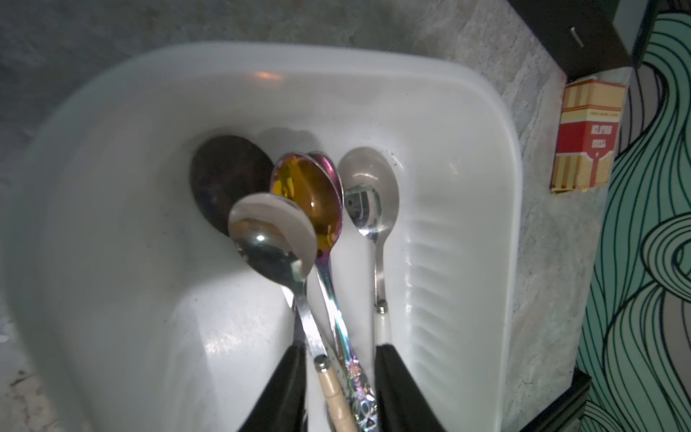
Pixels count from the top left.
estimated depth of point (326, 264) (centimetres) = 14.0
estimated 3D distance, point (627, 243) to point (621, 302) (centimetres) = 8.8
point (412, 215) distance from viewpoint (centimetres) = 15.8
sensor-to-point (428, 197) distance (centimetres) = 15.4
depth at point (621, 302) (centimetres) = 35.5
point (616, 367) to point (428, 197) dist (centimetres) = 49.6
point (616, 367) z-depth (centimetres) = 37.9
